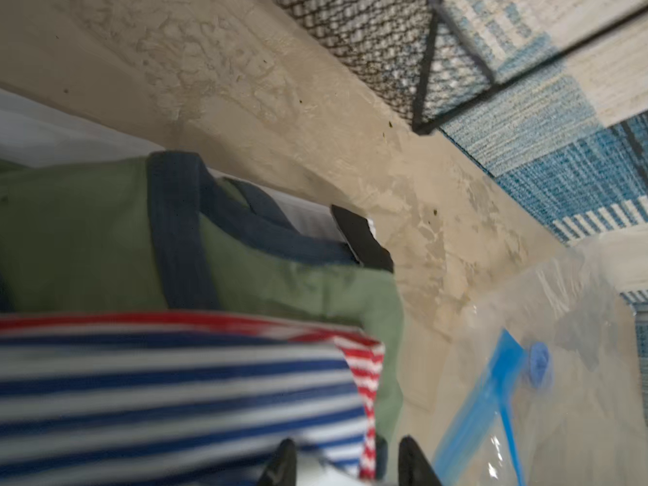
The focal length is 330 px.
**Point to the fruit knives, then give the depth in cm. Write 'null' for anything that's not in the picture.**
null

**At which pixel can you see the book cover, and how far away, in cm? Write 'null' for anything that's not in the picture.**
null

**What distance lies between the green garment at (75, 237) and the tips of the gripper? [cm]
Write 'null' for anything that's not in the picture.**
11.4 centimeters

